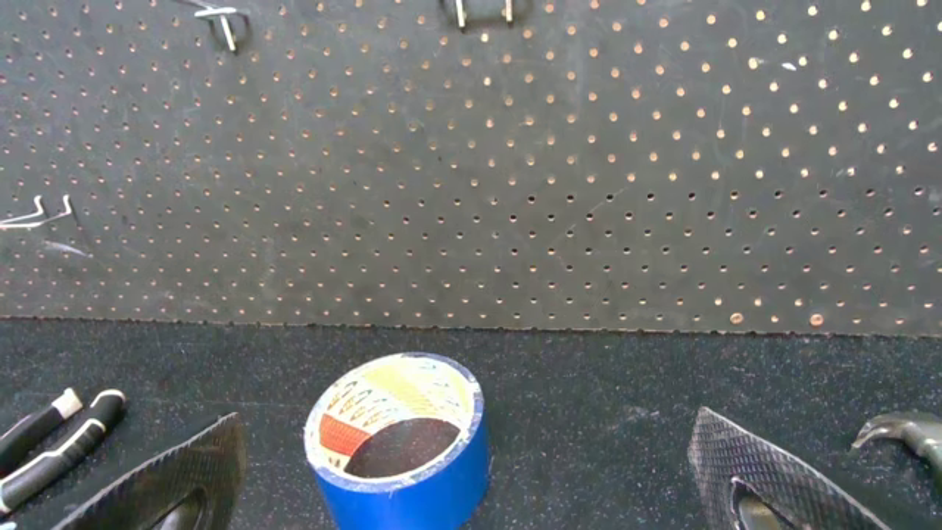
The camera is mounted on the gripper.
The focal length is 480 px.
Which side edge, left or right, would the pegboard at (639, 164) leave the frame through if it took the longest horizontal path out?
Left.
If I poke the pegboard at (639, 164) on its left side, will it slide toward the centre of the photo?
No.
